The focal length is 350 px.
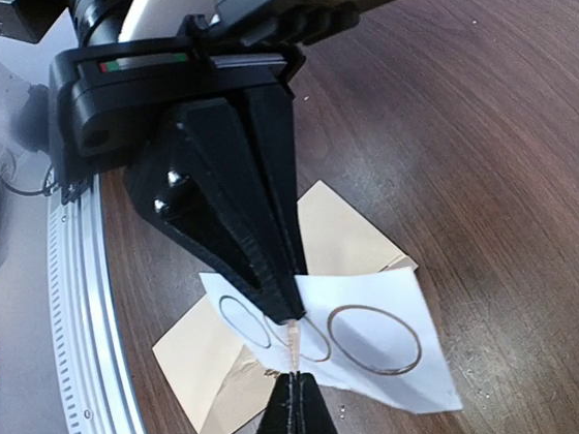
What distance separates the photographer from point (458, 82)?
27.5 centimetres

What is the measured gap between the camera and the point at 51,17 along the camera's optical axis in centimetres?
13.7

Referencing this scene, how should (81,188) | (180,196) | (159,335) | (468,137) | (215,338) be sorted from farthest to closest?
(81,188) > (159,335) > (215,338) > (468,137) > (180,196)

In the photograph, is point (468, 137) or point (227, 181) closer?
point (227, 181)

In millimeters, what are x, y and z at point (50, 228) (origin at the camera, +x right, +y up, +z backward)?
(-364, -22, -449)

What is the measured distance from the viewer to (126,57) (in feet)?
0.292

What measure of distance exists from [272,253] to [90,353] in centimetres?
33.8

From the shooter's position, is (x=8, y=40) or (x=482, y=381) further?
(x=8, y=40)

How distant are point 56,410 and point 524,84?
0.609 metres

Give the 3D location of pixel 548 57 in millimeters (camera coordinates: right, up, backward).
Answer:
(246, 148, -244)

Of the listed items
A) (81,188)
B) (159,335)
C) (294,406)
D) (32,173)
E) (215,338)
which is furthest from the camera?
(32,173)

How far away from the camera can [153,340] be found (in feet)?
0.995

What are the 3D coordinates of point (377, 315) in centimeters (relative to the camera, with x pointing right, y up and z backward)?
(2.6, -2.9, -9.8)

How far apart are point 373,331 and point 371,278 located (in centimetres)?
1.9

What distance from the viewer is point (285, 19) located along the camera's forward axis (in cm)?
7.1

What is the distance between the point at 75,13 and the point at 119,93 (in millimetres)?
79

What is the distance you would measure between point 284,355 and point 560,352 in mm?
185

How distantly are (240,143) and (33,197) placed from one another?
24.05 inches

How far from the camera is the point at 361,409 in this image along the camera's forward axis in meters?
0.213

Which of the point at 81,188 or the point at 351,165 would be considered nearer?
the point at 351,165

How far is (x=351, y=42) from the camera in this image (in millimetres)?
345

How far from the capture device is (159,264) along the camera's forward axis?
13.16 inches

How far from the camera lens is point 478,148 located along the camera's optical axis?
0.811 ft
